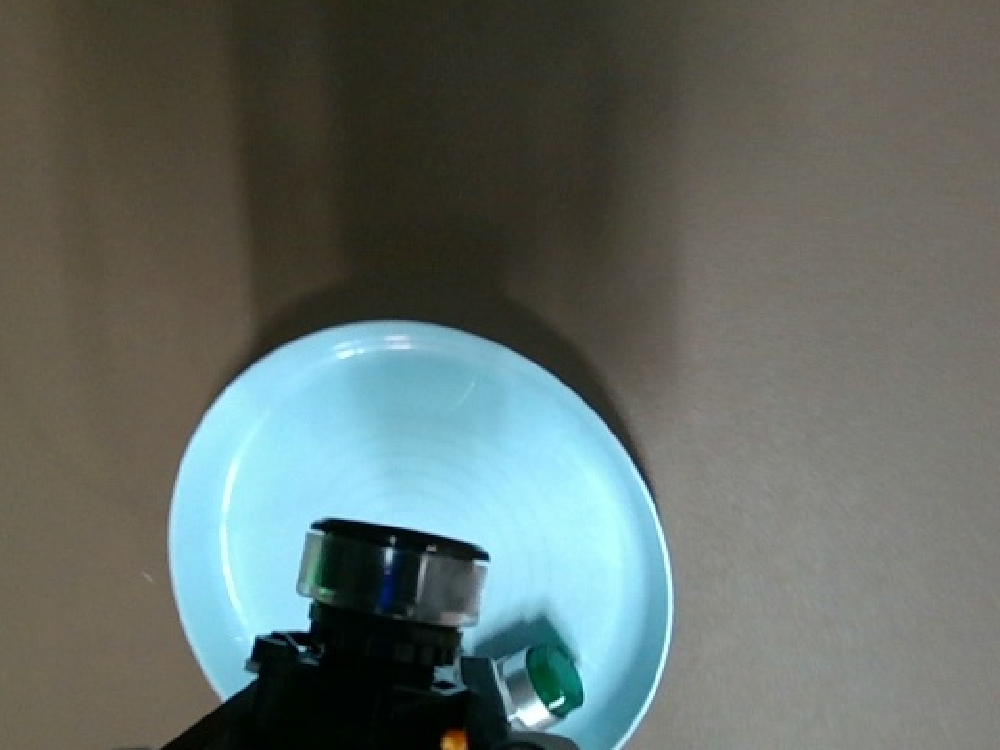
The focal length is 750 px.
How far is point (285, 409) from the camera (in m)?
0.27
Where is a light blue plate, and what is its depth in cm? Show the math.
Location: (421, 426)
Opposite edges: (177, 481), (669, 578)
Size in the image = √((669 - 177)² + (578 - 481)²) = 501 px
True size ≈ 17.8 cm
Depth = focal length · true size / size in the image = 750 · 17.8 / 501 = 26.6 cm
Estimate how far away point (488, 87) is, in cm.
23.6
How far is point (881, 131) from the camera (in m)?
0.21
